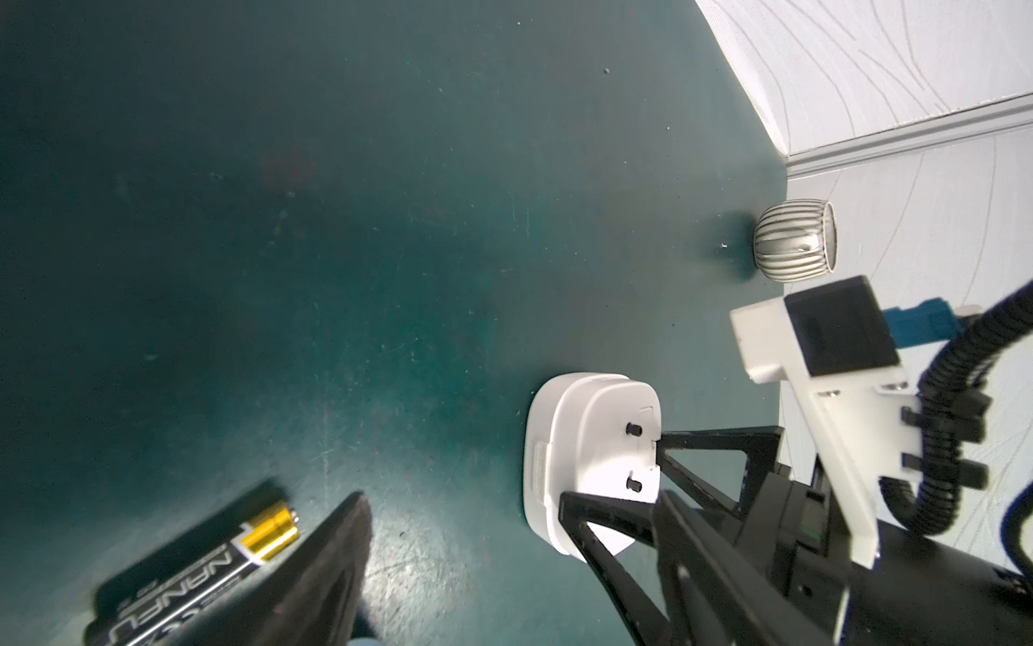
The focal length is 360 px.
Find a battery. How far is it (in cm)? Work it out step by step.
Pixel: (148, 615)
Edge pixels: (183, 569), (206, 605)
Apparent size = √((206 − 183)² + (605 − 569)²) = 43 px
Physical size ≈ 1.2 cm
Depth = focal length × physical size / apparent size = 360 × 1.2 / 43 = 10.0 cm
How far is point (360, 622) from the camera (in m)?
0.14
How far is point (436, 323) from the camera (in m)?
0.17
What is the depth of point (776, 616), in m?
0.06
